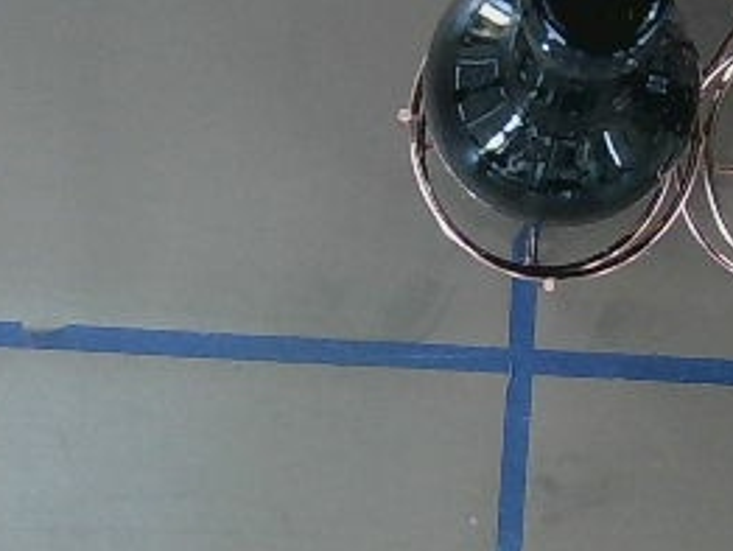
Query: depth from camera for the point at (689, 317)
Options: 99.5 cm | 204.3 cm | 48.5 cm | 23.6 cm
Result: 48.5 cm
Query: depth from camera for the point at (370, 12)
Options: 49.3 cm | 27.7 cm
Result: 49.3 cm
Query: depth from camera for the point at (253, 468)
Options: 50.4 cm | 31.8 cm
Result: 50.4 cm
Query: depth from camera for the point at (48, 149)
Options: 9.7 cm | 29.2 cm | 50.8 cm | 16.8 cm
Result: 50.8 cm
Query: depth from camera for the point at (200, 183)
Options: 99.3 cm | 50.2 cm
Result: 50.2 cm
Query: depth from camera for the point at (46, 233)
Options: 79.3 cm | 50.9 cm | 32.7 cm
Result: 50.9 cm
